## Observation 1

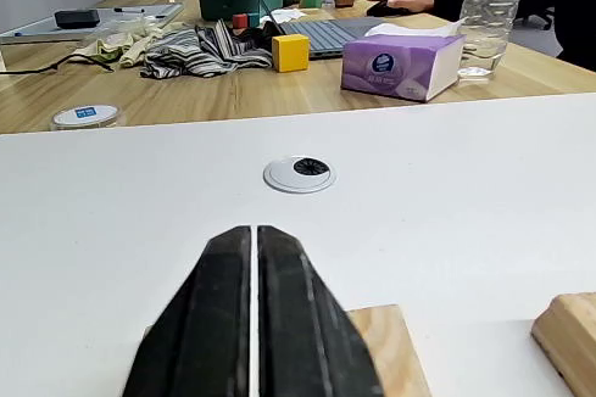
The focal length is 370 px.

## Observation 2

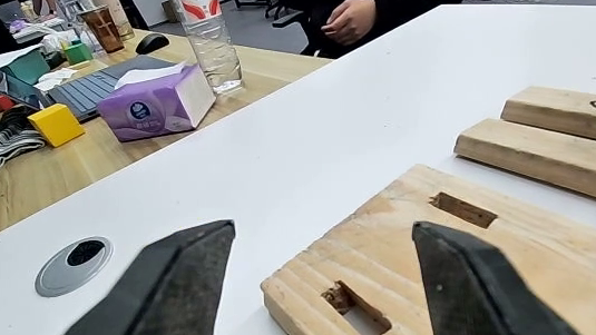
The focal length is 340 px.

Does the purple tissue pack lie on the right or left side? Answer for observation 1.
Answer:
right
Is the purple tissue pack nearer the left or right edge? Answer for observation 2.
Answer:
left
